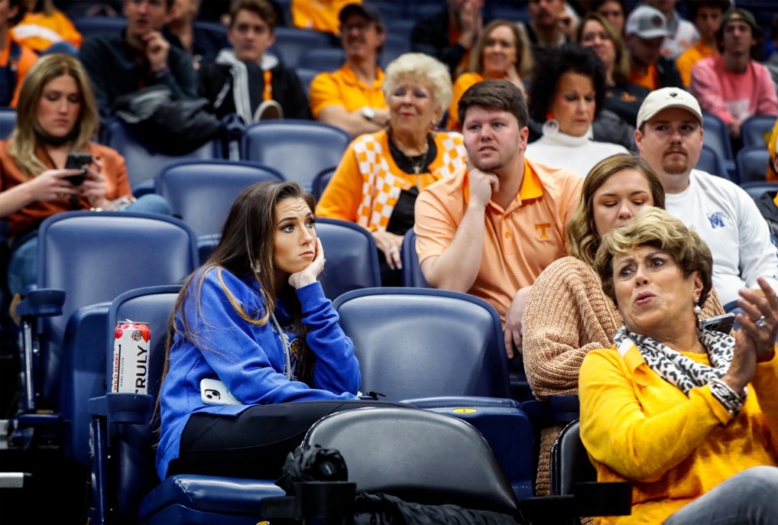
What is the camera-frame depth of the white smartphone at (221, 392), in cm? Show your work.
Opposite edges: (202, 401), (241, 402)
Real span across the view ≈ 9.3 cm
Span in the image = sqrt((241 - 202)^2 + (402 - 401)^2) = 39 px
Focal length ≈ 2190 px
Depth = focal length * real span / span in the image = 2190 * 9.3 / 39 = 522.2 cm
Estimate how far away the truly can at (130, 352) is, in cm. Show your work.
Opposite edges: (132, 321), (128, 393)
Real span across the view ≈ 17.9 cm
Span in the image = sqrt((132 - 128)^2 + (393 - 321)^2) = 72 px
Depth = focal length * real span / span in the image = 2190 * 17.9 / 72 = 544.5 cm
